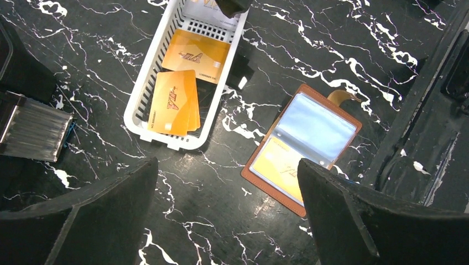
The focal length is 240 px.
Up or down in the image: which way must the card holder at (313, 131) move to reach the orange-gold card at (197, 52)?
up
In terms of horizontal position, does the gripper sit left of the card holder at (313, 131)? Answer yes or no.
yes
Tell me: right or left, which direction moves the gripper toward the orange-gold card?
left
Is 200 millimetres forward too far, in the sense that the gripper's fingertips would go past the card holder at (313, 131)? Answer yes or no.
yes
